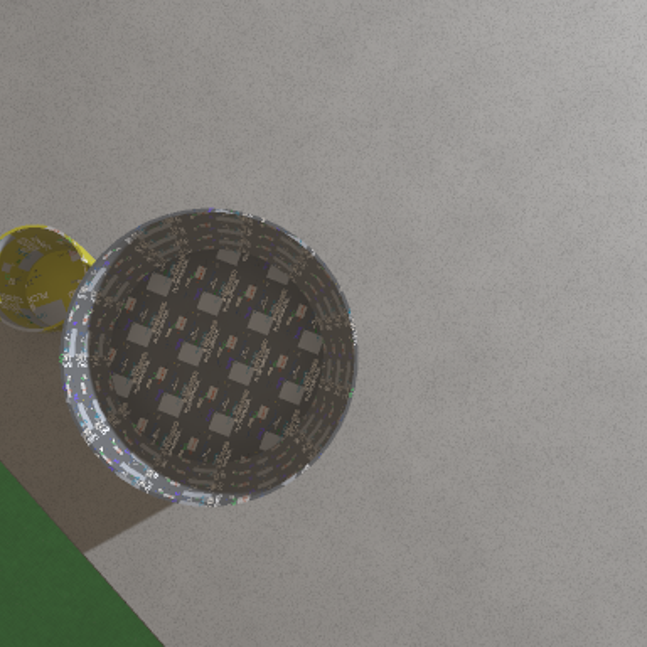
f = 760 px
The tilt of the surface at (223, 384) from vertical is 90°.
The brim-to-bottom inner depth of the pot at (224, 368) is 184 mm.
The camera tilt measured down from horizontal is 83°.
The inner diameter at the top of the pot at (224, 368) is 231 mm.
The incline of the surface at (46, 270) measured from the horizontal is 1°.
